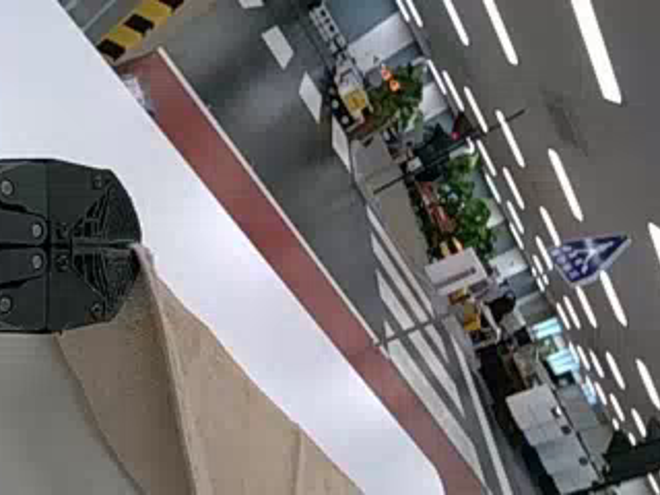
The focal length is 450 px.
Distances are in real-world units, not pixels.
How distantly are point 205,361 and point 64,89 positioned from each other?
1.160ft

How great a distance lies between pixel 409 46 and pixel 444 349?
8.700m

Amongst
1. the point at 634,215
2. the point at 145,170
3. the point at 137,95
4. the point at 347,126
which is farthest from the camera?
the point at 347,126

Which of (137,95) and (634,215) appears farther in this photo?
(634,215)

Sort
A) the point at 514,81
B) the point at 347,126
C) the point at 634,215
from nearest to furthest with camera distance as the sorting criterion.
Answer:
1. the point at 634,215
2. the point at 514,81
3. the point at 347,126

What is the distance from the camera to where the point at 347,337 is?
3374 millimetres

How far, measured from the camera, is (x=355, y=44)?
38.911 ft

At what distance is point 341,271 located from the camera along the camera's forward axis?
13.366ft

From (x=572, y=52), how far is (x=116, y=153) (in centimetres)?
488.8

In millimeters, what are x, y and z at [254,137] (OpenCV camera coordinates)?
(-640, -929, 3716)

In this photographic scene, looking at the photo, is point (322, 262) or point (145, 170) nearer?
point (145, 170)

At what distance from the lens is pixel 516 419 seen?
26.488 ft

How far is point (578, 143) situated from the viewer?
540.7 centimetres

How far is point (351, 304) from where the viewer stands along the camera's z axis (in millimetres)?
3886

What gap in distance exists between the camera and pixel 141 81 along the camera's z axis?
6.708ft

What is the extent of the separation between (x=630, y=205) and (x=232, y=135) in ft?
13.821

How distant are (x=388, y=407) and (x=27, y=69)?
11.188 feet

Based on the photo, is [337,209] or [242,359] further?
[337,209]

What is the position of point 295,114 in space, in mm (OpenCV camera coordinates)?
(-447, -1702, 5690)

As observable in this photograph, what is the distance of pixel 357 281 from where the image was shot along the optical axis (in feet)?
14.581

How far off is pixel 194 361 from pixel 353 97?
8605 millimetres

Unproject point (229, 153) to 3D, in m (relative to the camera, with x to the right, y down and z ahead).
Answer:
(-0.699, -0.651, 3.051)

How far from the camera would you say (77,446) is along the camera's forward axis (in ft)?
1.078
